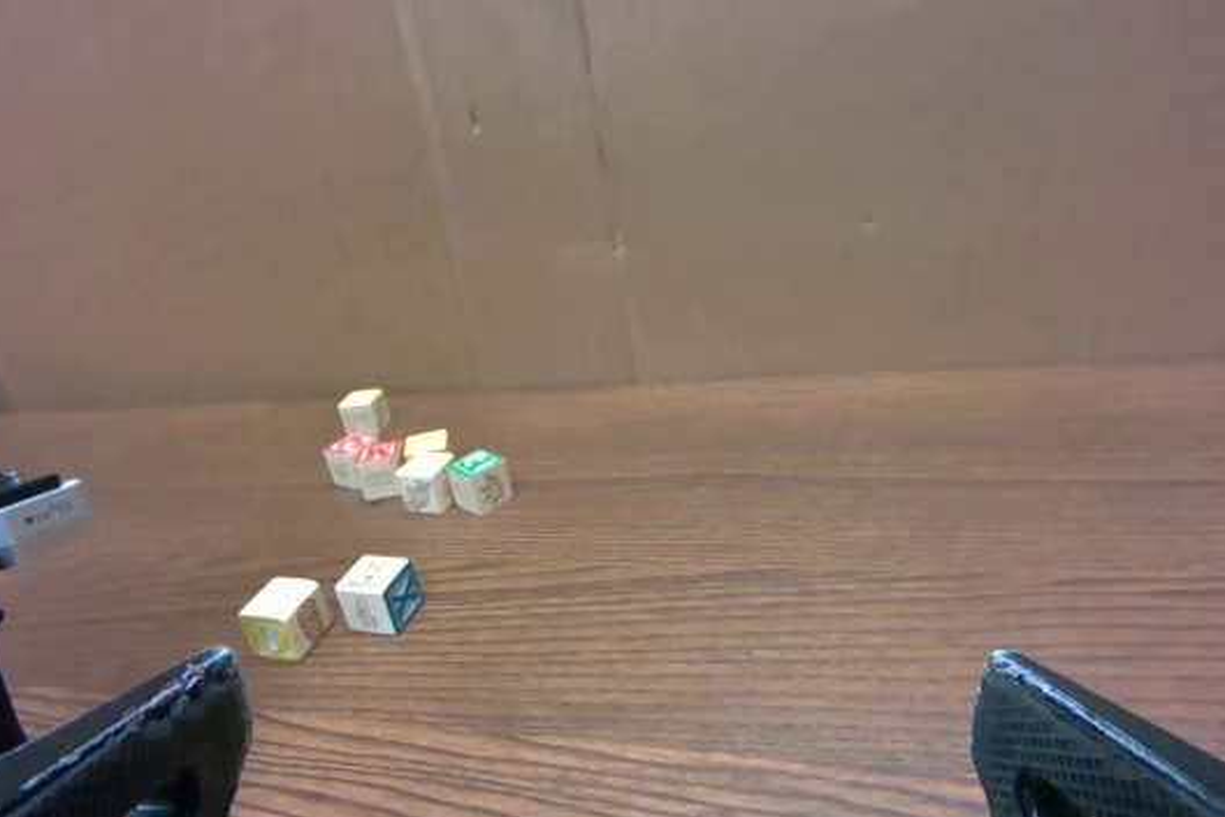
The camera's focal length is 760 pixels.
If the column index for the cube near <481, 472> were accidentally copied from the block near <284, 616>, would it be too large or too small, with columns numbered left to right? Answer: too small
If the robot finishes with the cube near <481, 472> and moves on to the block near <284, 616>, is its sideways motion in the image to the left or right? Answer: left
